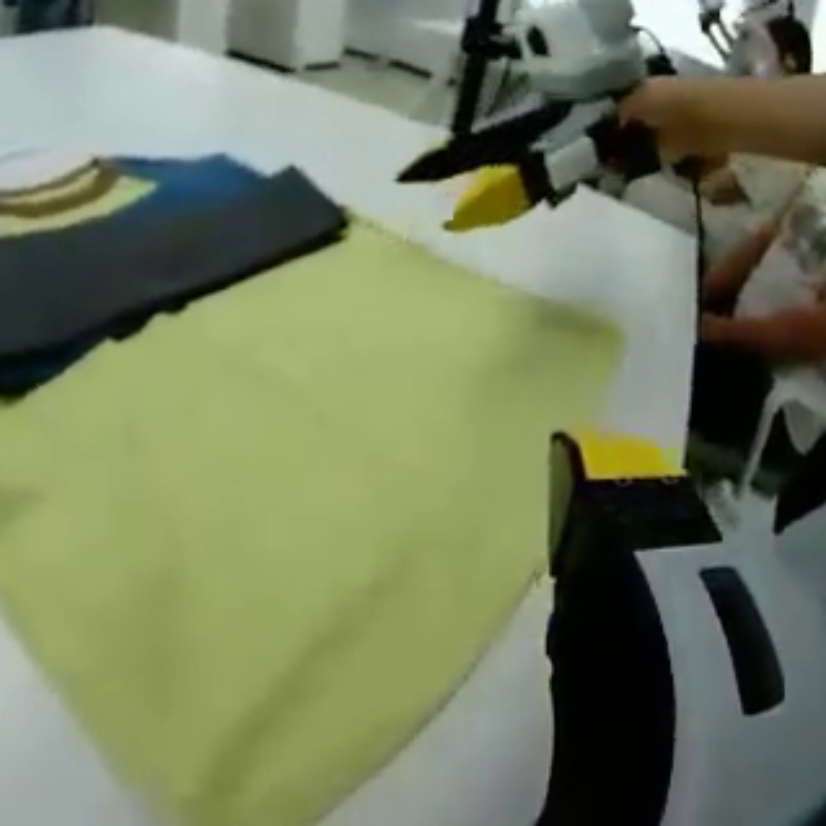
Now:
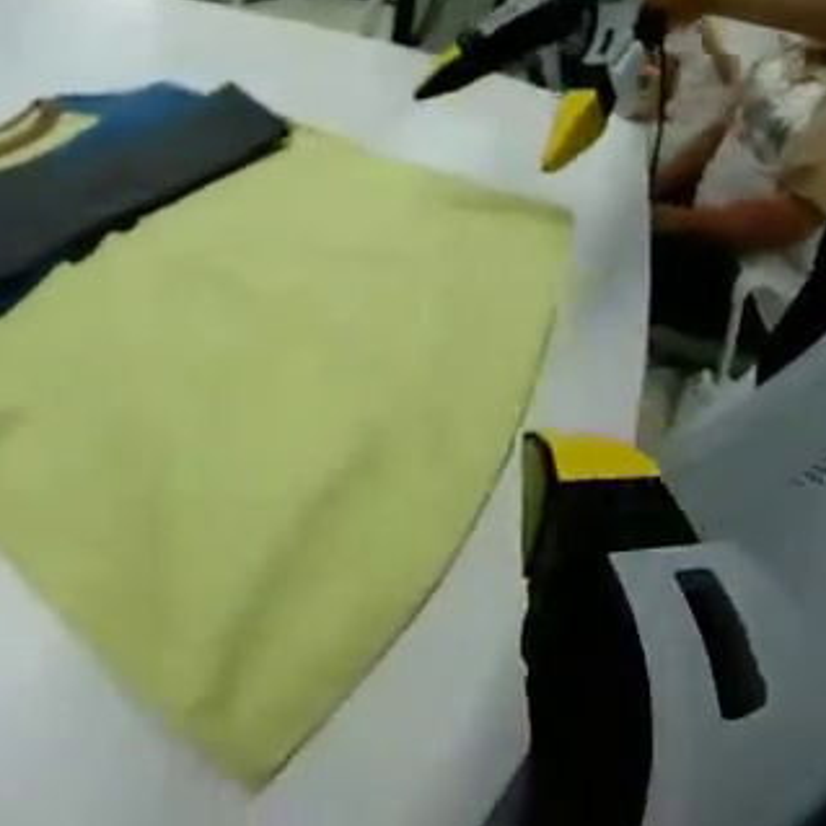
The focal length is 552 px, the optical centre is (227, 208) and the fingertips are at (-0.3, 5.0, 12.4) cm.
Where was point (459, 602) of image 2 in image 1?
[471, 716]
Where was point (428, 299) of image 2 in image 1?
[471, 416]
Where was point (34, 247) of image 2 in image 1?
[79, 318]
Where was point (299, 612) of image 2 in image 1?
[306, 716]
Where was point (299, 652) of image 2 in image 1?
[303, 751]
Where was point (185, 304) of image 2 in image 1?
[226, 399]
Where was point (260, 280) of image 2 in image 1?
[305, 382]
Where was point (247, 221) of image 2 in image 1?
[298, 316]
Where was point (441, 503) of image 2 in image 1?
[459, 624]
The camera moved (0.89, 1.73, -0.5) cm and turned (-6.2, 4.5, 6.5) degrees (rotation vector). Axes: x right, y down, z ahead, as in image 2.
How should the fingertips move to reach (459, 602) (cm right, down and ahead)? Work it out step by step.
Match in image 1: (471, 716)
Lens distortion: too large to triangulate
Estimated depth ≈ 14.2 cm
Right of the camera ≈ 8.0 cm
Down from the camera ≈ 13.7 cm
Offset = (right, down, depth) − fingertips = (8.0, 13.7, 14.2) − (-0.3, 5.0, 12.4) = (8.3, 8.7, 1.8) cm
Between the fingers? no
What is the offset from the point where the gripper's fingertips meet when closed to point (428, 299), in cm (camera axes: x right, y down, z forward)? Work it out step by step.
Match in image 1: (471, 416)
Lens distortion: too large to triangulate
Estimated depth ≈ 27.5 cm
Right of the camera ≈ 10.6 cm
Down from the camera ≈ 4.8 cm
Offset = (right, down, depth) − fingertips = (10.6, 4.8, 27.5) − (-0.3, 5.0, 12.4) = (10.9, -0.2, 15.1) cm
Between the fingers? no
